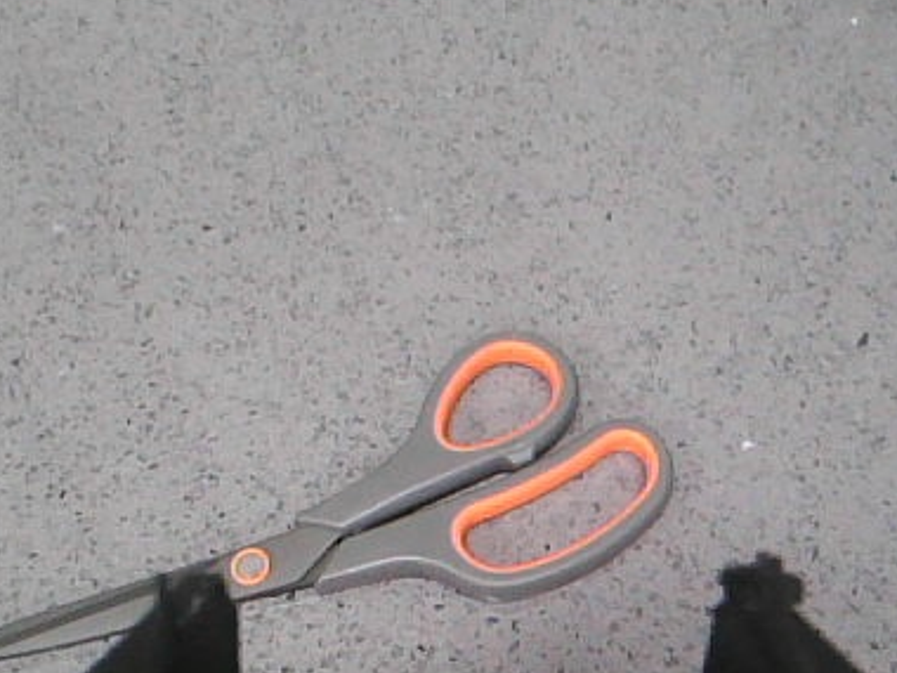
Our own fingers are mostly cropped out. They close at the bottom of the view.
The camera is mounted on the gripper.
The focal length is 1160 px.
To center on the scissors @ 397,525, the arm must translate left.
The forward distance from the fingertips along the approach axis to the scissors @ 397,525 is 19 centimetres.
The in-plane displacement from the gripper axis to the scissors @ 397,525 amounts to 2 centimetres to the left and 9 centimetres down.
